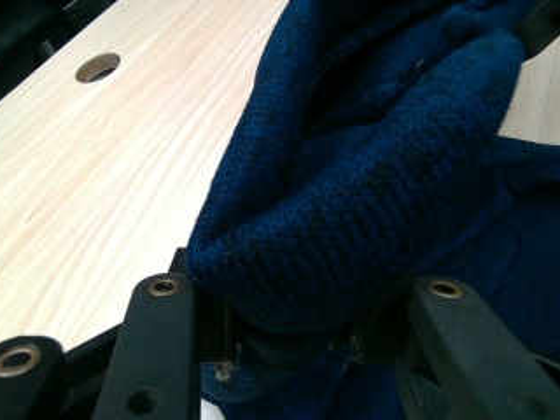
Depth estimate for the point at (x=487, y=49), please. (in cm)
About 8.2 cm.
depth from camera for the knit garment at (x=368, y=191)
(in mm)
About 70 mm.
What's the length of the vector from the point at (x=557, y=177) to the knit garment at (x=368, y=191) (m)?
About 0.183 m.
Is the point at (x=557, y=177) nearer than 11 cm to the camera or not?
Nope.
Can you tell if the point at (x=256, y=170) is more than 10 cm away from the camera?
Nope.
